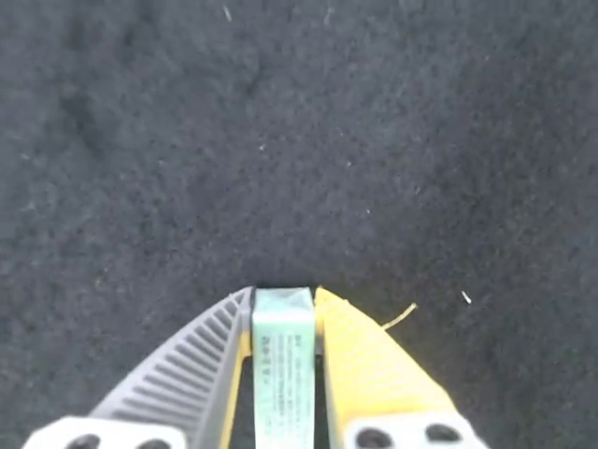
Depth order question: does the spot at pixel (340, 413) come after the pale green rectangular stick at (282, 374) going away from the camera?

no

